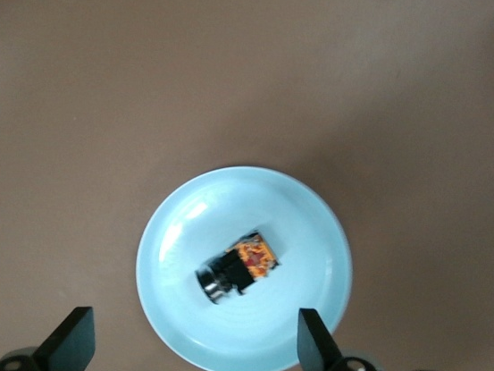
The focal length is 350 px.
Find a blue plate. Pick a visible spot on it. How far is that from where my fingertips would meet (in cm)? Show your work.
Where the fingertips would meet: pixel (196, 327), depth ≈ 16.4 cm
Blue plate: pixel (244, 335), depth ≈ 31.4 cm
Ahead = object depth - fingertip depth = 31.4 - 16.4 = 15.0 cm
Right of the fingertips ≈ 3.4 cm
Down from the fingertips ≈ 6.5 cm
Total distance = √(ahead² + right² + down²) = √(15.0² + 3.4² + 6.5²) = 16.7 cm
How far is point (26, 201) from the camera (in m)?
0.324
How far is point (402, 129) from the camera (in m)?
0.304
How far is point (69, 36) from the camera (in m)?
0.314
